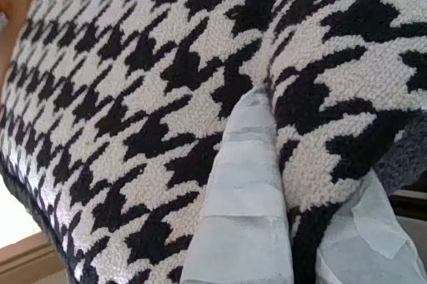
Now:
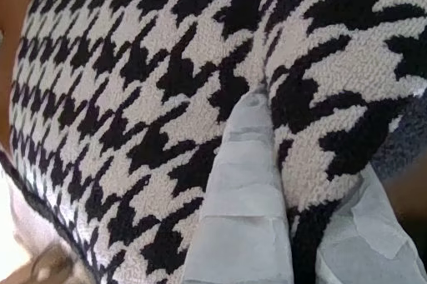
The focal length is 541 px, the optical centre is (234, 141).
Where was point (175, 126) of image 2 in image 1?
moved
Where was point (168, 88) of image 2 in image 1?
moved
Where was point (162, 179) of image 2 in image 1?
moved
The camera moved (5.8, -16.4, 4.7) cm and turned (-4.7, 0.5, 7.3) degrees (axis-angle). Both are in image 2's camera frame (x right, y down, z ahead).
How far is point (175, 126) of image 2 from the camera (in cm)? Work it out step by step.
Match in image 1: it moved, so can't triangulate
Depth by eye ≈ 16.6 cm
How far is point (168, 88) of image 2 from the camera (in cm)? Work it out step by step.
Match in image 1: it moved, so can't triangulate
Depth by eye ≈ 17.5 cm
